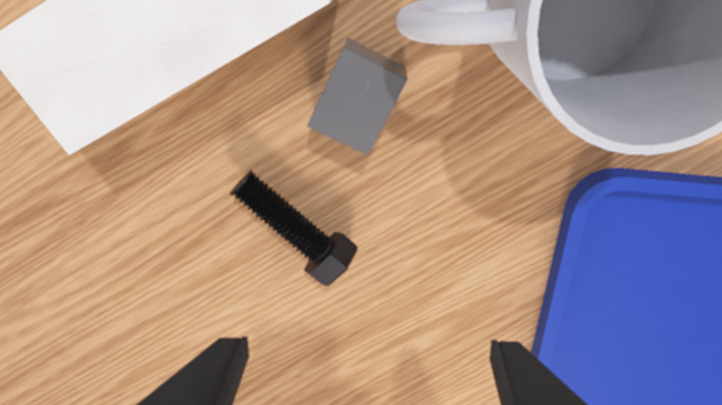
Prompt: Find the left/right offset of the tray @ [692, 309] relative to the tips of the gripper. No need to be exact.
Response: 17 centimeters right.

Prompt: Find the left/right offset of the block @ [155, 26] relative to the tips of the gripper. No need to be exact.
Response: 8 centimeters left.

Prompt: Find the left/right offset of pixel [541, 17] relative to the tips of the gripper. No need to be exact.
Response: 7 centimeters right.

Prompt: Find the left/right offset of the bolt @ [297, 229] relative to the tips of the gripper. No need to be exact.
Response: 4 centimeters left.

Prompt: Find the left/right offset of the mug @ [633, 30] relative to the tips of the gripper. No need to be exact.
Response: 11 centimeters right.

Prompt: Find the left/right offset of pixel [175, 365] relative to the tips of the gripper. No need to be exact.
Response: 11 centimeters left.

